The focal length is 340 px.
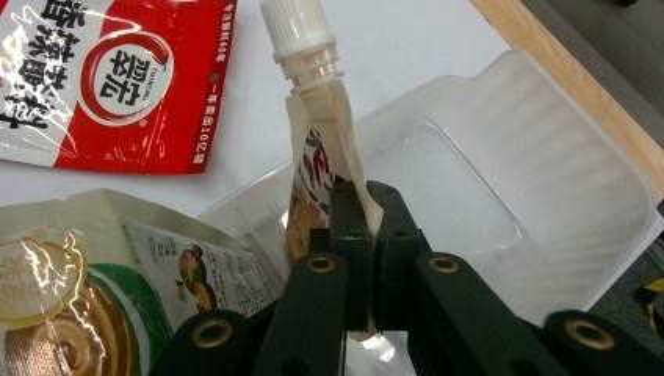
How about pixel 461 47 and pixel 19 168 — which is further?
pixel 461 47

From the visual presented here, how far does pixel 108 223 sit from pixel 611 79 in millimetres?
1614

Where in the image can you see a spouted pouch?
(317,148)

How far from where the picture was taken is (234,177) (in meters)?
0.242

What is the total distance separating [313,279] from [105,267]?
0.059 metres

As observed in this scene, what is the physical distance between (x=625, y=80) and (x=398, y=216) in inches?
63.37

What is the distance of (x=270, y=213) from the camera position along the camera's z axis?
0.236 meters

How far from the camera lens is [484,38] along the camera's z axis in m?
0.332

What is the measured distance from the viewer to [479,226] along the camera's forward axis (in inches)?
10.29

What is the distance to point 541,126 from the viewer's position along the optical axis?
221mm

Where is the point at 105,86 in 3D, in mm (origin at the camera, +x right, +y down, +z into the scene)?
(-163, -73, 244)

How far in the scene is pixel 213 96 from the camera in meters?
0.243

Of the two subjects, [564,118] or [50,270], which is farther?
[564,118]

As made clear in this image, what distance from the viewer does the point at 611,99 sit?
1.186 ft

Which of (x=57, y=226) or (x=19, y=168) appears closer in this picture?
(x=57, y=226)

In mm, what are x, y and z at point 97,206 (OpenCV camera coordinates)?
(-67, 5, 97)

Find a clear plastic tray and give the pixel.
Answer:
(547, 235)

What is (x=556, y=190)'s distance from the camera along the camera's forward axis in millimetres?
233

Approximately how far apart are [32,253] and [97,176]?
0.165 meters
